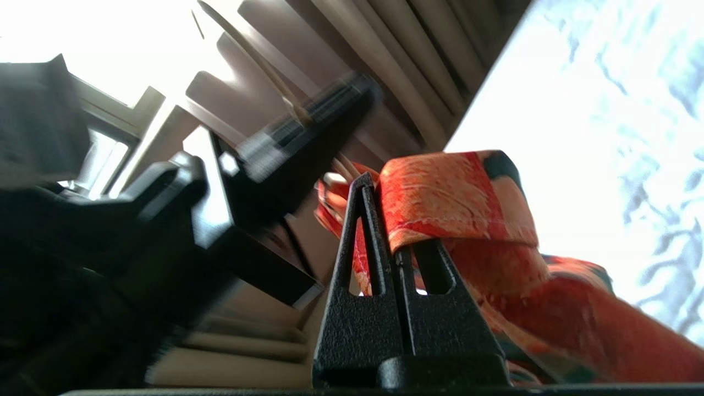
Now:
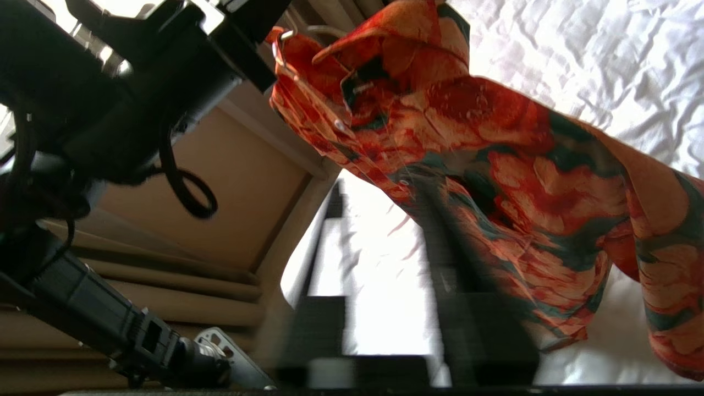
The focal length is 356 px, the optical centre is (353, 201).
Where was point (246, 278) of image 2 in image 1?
[293, 335]
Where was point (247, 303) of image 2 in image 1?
[293, 364]
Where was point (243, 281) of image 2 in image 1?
[289, 339]
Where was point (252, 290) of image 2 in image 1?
[299, 349]
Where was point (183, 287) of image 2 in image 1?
[227, 350]
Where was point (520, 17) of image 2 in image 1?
[602, 61]
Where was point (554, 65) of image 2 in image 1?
[655, 116]
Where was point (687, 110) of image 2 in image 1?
out of view
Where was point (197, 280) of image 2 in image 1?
[242, 341]
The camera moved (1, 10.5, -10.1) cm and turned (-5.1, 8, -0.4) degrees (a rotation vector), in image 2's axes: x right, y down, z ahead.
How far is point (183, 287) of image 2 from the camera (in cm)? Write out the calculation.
Same point in image 1: (227, 350)
Lens distortion: small
Corrected for the turn = (227, 350) rotated by (5.1, -8, 0.4) degrees = (172, 321)
Shift in y = 321 − 287 = 34 px
Pixels from centre = 321 − 201 = 120 px
Depth = (focal length × move down − pixels from centre × move ahead) / shift = (356 × 10.5 − 120 × (-10.1)) / 34 = (3738 − (-1212)) / 34 = 4950 / 34 = 145.6 cm
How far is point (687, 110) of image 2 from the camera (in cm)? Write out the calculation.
Same point in image 1: out of view, so can't triangulate
Depth by eye ≈ 69.7 cm
